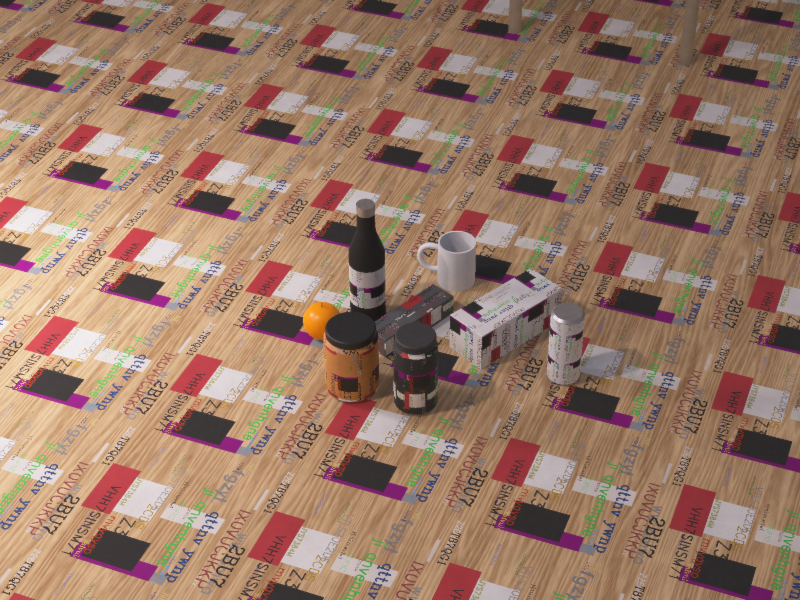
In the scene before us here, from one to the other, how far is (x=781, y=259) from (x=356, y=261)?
77.6cm

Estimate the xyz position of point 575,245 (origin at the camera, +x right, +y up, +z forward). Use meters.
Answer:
(0.314, 0.098, 2.750)

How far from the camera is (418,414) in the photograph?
7.891ft

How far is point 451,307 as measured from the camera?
259.0 centimetres

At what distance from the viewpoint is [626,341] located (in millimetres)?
2542

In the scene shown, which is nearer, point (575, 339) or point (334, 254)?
point (575, 339)

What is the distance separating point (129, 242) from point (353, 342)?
609mm

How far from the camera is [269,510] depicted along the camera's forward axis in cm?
225.1

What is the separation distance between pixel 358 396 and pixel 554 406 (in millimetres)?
309

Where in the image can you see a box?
(414, 309)

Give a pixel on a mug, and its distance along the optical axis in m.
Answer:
[453,260], 2.606 m

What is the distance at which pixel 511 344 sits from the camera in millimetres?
2516

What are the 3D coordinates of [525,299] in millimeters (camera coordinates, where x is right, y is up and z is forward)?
(206, 1, 2518)

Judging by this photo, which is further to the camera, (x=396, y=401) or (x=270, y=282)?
(x=270, y=282)

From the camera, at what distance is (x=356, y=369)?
7.814 ft

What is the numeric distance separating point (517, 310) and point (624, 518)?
1.384ft

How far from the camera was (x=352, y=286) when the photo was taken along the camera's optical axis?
253.7 cm

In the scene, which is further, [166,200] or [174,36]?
[174,36]

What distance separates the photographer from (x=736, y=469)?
7.578 feet
